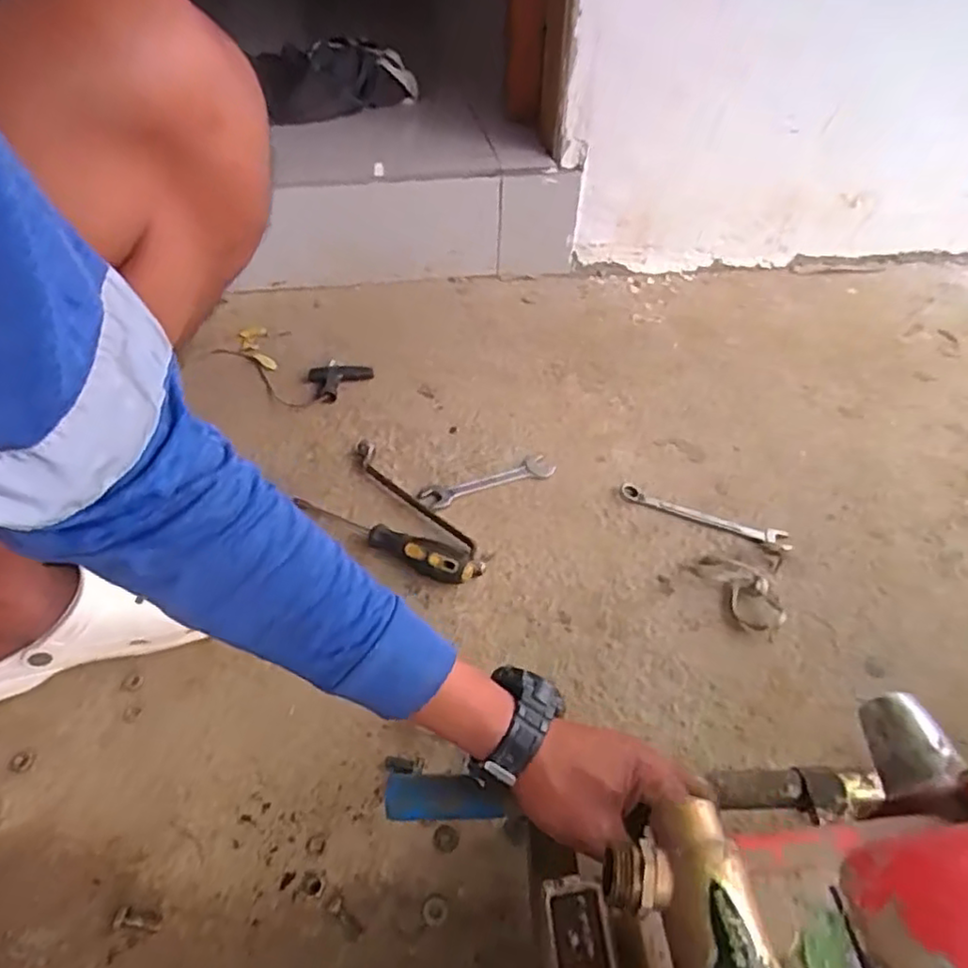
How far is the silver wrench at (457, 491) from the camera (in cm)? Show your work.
Edge pixels: (421, 502), (551, 464)
Actual size across the view ≈ 14.6 cm
Size in the image = √((551 − 421)² + (502 − 464)²) = 135 px
Focal length ≈ 650 px
Depth = focal length × actual size ÷ size in the image = 650 × 14.6 ÷ 135 = 70.3 cm
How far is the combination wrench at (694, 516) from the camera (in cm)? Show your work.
Edge pixels: (618, 492), (791, 545)
Actual size across the view ≈ 19.3 cm
Size in the image = √((791 − 618)² + (545 − 492)²) = 181 px
Depth = focal length × actual size ÷ size in the image = 650 × 19.3 ÷ 181 = 69.3 cm
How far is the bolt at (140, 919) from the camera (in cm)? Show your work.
Edge pixels: (112, 917), (162, 922)
Actual size across the view ≈ 3.3 cm
Size in the image = √((162 − 112)² + (922 − 917)²) = 50 px
Depth = focal length × actual size ÷ size in the image = 650 × 3.3 ÷ 50 = 42.9 cm
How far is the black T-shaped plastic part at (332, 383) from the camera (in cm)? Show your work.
Edge pixels: (314, 395), (373, 368)
Actual size across the view ≈ 7.9 cm
Size in the image = √((373 − 314)² + (395 − 368)²) = 65 px
Depth = focal length × actual size ÷ size in the image = 650 × 7.9 ÷ 65 = 79.0 cm
